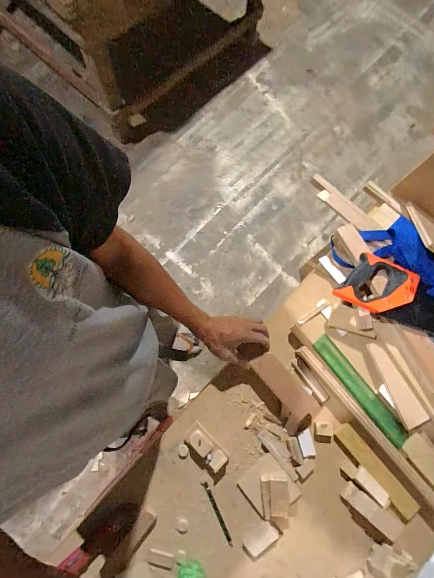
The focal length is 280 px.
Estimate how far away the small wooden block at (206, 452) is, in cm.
56.6
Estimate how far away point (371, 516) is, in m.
0.527
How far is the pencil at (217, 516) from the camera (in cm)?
55.1
